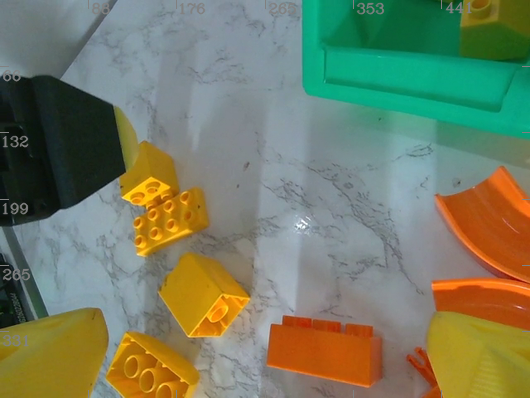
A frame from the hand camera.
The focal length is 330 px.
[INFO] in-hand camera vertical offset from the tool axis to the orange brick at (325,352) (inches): down by 1.9
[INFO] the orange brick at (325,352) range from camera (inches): 5.6
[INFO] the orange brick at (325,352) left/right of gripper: right
